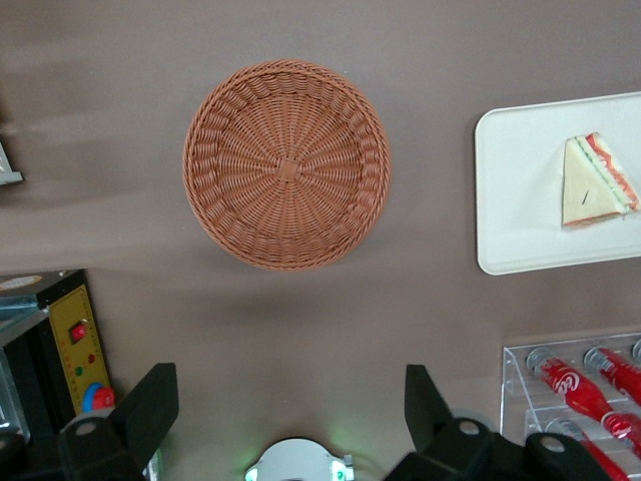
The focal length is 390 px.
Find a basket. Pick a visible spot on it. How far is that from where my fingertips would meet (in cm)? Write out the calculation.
Where the fingertips would meet: pixel (294, 370), depth ≈ 16.3 cm
Basket: pixel (285, 157), depth ≈ 58.4 cm
Ahead = object depth - fingertip depth = 58.4 - 16.3 = 42.1 cm
Right of the fingertips ≈ -4.4 cm
Down from the fingertips ≈ -18.5 cm
Total distance = sqrt(ahead^2 + right^2 + down^2) = sqrt(42.1^2 + (-4.4)^2 + (-18.5)^2) = 46.2 cm
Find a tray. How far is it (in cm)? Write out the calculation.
Pixel: (522, 237)
Edge pixels: (557, 102), (560, 266)
Size in the image = sqrt((560 - 557)^2 + (266 - 102)^2) = 164 px
Actual size ≈ 26.6 cm
Depth = focal length * actual size / size in the image = 390 * 26.6 / 164 = 63.3 cm
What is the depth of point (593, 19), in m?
0.567
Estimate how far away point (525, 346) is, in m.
0.693
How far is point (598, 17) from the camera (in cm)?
56.6
